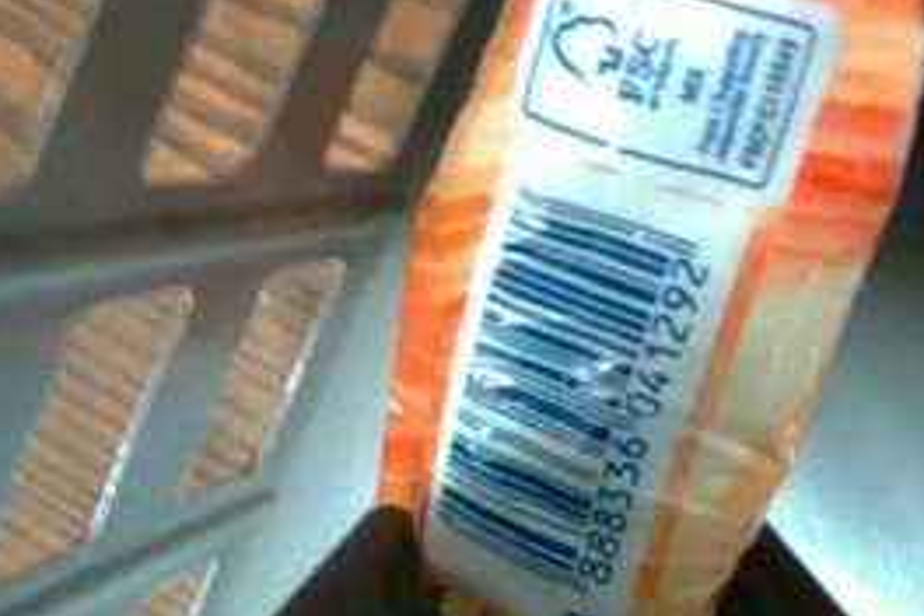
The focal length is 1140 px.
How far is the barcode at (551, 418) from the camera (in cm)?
8.1
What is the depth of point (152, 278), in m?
0.085
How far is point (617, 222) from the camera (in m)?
0.074
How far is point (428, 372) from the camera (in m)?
0.081
